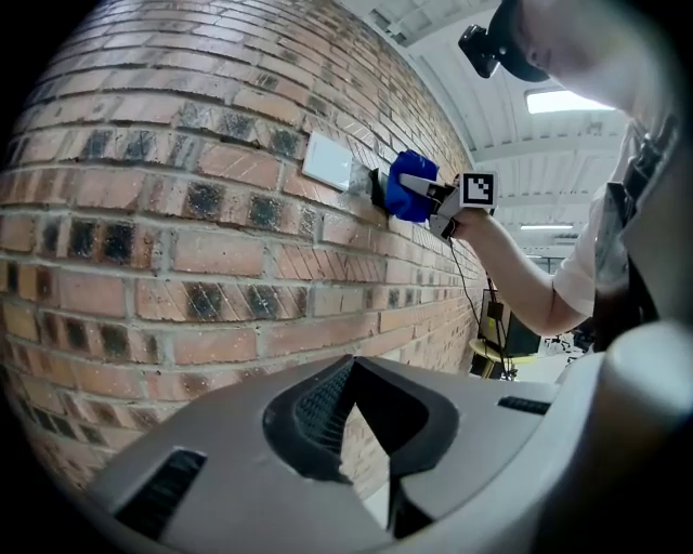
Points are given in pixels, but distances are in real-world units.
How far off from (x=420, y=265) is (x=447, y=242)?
7.15 inches

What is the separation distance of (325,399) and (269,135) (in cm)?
31.8

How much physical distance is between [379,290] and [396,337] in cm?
16.4

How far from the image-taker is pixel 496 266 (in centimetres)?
26.7

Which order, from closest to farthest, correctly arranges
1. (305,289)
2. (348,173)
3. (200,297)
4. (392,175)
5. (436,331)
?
(200,297), (305,289), (348,173), (392,175), (436,331)

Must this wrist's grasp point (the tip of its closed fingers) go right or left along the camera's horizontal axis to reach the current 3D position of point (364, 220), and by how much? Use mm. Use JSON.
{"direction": "right", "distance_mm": 25}

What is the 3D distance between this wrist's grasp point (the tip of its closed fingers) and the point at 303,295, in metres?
0.16

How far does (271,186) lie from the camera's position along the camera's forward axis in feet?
0.66

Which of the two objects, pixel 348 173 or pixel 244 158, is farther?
pixel 348 173

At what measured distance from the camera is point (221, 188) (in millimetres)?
161

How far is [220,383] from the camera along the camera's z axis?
0.17 meters

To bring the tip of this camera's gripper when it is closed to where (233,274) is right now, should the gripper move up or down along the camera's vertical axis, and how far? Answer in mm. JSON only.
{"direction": "up", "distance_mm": 57}

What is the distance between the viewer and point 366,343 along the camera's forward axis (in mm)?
350

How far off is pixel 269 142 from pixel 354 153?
0.580ft

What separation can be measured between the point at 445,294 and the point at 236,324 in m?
0.76

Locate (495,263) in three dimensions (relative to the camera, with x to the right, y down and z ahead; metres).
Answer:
(0.299, -0.027, 0.266)

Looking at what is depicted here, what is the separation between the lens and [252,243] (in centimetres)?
19.6

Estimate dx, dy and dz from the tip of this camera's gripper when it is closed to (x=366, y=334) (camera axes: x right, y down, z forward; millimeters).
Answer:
(32, 75, 238)

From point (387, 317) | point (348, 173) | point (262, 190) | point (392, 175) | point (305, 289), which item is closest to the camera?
point (262, 190)

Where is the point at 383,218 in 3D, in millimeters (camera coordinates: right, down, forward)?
(82, -136, 360)

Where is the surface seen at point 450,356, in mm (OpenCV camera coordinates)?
(661, 514, 890)

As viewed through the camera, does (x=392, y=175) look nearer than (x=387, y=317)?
Yes

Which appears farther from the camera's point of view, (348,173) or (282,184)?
(348,173)

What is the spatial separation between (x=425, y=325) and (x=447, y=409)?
1.870 ft

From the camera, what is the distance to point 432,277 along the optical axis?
556 mm

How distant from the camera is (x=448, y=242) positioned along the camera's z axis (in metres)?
0.31

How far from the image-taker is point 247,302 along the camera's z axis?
0.20 metres
